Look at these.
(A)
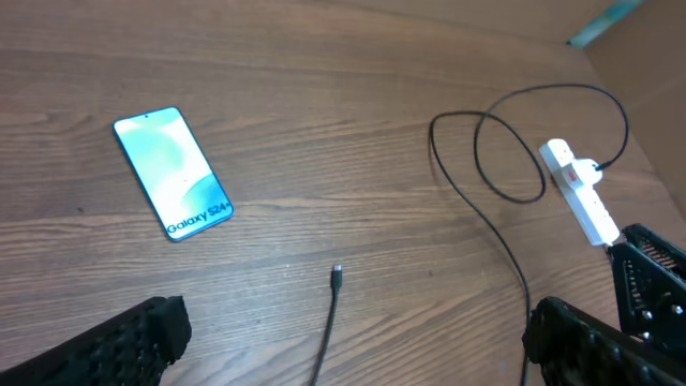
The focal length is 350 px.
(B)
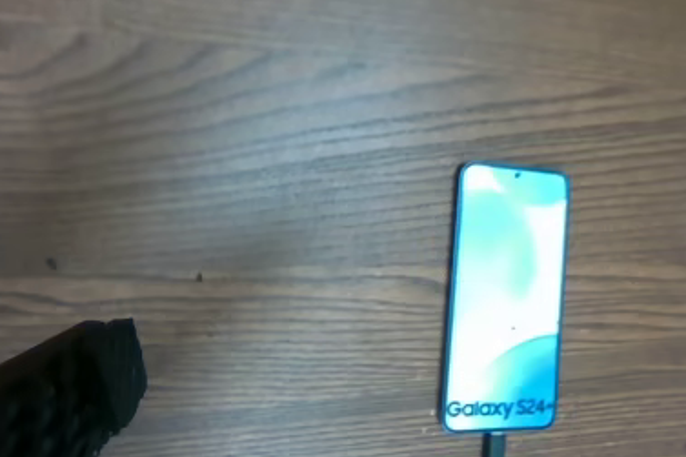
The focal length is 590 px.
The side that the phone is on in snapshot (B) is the right.
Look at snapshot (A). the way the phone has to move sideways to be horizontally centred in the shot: right.
